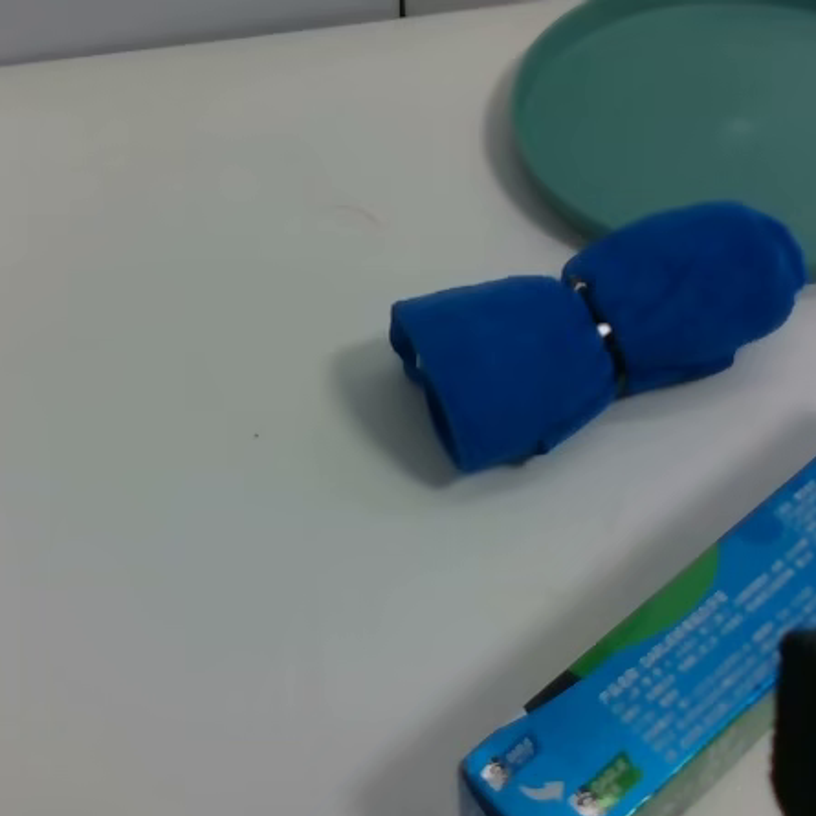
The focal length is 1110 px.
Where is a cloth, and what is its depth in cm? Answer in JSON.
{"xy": [516, 358], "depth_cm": 42.2}
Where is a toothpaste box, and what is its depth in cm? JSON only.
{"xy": [573, 787], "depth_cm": 31.4}
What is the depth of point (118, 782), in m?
0.383
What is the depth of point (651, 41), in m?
0.627
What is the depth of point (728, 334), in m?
0.441
